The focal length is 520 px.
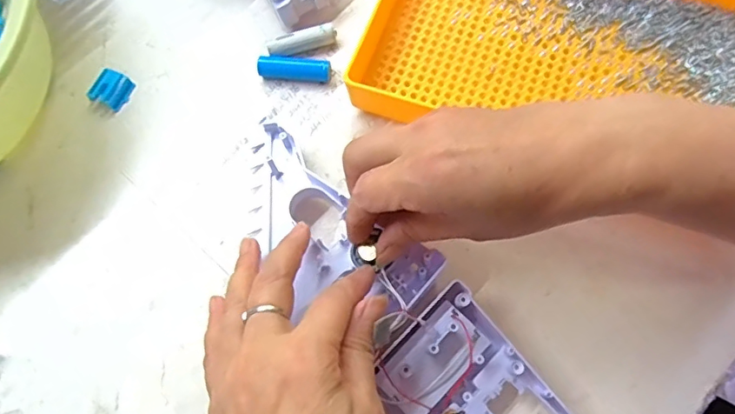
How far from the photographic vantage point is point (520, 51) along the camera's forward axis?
0.35 metres

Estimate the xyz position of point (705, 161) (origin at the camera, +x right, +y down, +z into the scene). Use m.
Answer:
(0.138, -0.019, 0.214)

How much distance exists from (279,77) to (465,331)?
0.21 meters

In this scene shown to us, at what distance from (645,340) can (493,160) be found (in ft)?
0.53

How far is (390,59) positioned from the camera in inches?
13.85

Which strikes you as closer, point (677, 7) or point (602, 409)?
point (602, 409)

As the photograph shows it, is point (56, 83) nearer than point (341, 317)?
No

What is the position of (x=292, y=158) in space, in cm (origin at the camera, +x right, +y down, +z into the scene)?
(-4.9, -3.1, 33.9)

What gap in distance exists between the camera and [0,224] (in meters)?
0.34

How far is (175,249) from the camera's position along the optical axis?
0.33 metres

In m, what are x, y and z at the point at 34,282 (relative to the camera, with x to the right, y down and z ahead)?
(-0.209, 0.047, 0.328)

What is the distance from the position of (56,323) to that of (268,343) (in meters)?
0.18

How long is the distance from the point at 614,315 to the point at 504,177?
5.58 inches

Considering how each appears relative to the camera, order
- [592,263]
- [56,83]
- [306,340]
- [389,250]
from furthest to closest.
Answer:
1. [56,83]
2. [592,263]
3. [389,250]
4. [306,340]

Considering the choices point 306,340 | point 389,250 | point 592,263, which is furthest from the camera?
point 592,263

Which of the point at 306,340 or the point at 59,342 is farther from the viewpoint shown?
the point at 59,342

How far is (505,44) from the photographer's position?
0.35 meters

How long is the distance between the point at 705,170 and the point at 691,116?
24mm

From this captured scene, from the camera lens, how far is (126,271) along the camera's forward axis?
32.8 cm

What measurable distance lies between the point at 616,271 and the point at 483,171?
142 mm

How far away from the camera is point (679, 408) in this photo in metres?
0.29

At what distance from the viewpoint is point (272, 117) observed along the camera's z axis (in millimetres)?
354

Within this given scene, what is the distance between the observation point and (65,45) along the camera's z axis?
0.38 meters
